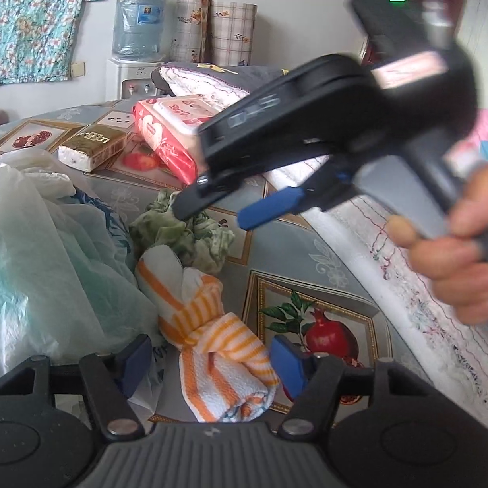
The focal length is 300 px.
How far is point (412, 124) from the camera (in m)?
0.10
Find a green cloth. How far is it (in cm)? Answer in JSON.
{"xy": [200, 243], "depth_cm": 23.2}
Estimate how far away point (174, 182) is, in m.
0.33
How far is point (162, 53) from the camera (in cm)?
130.6
